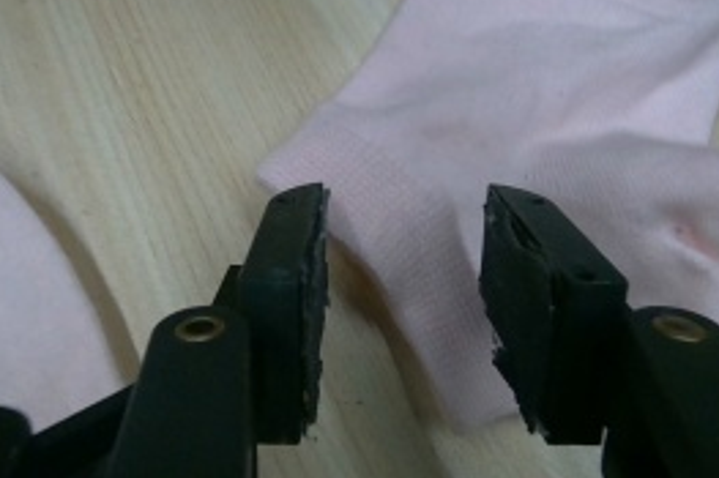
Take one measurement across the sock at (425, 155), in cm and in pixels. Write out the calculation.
True size ≈ 10.2 cm
Edge pixels: (267, 184), (717, 104)
Size in pixels = √((717 - 267)² + (184 - 104)²) = 457 px
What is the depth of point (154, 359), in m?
0.062
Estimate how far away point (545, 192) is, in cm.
10.6
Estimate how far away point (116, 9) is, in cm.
13.2
